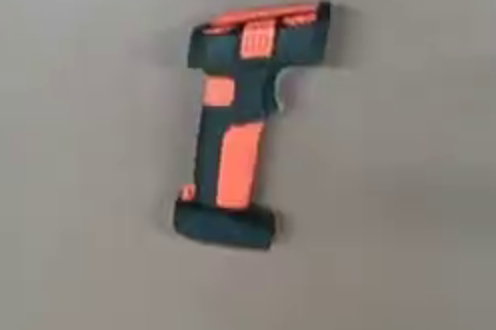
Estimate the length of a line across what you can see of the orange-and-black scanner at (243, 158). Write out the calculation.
True size ~ 18.3 cm
Opposite edges: (233, 244), (262, 8)
Apparent size = sqrt((262 - 233)**2 + (244 - 8)**2) = 238 px
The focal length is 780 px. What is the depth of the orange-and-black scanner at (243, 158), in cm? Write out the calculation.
Depth = focal length * true size / apparent size = 780 * 18.3 / 238 = 60.0 cm
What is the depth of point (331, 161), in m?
0.613
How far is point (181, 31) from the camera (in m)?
0.599
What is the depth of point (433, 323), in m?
0.633
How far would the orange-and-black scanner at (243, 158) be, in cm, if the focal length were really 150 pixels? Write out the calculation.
Depth = focal length * true size / apparent size = 150 * 18.3 / 238 = 11.5 cm
